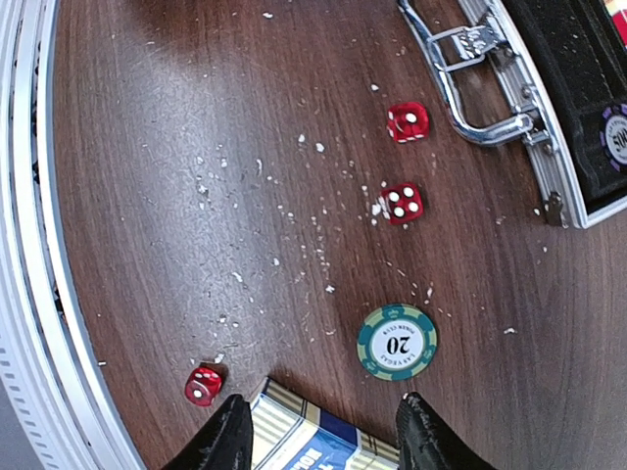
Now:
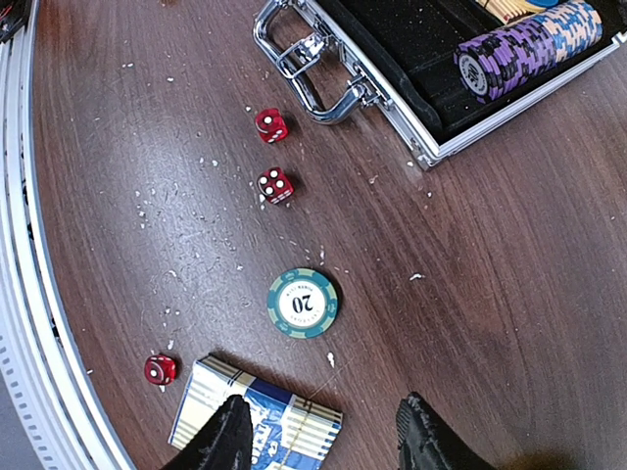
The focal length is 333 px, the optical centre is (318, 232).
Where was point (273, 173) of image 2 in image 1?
[408, 191]
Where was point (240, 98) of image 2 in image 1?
[365, 70]
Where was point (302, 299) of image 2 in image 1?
[399, 340]
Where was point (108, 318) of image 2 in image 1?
[135, 310]
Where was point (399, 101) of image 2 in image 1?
[565, 151]
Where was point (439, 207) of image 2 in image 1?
[549, 264]
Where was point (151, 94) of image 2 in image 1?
[237, 27]
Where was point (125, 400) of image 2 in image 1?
[146, 403]
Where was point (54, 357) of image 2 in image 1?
[55, 336]
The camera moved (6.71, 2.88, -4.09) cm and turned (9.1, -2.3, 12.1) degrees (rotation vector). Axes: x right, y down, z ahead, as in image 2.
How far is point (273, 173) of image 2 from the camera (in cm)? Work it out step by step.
Same point in image 1: (408, 191)
Lens distortion: small
Without the rotation = (408, 191) rotated by (-9.1, 2.3, -12.1) degrees = (416, 224)
Parallax in x = 416 - 273 = 143 px
Pixels from centre = 416 - 318 = 98 px
Depth = (focal length × move right - pixels from centre × move ahead) / parallax = (333 × 6.71 - 98 × (-4.09)) / 143 = (2234.43 - (-400.82)) / 143 = 2635.25 / 143 = 18.4 cm
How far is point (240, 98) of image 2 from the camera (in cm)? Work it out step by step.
Same point in image 1: (365, 70)
Lens distortion: too large to triangulate
Depth ≈ 20.6 cm
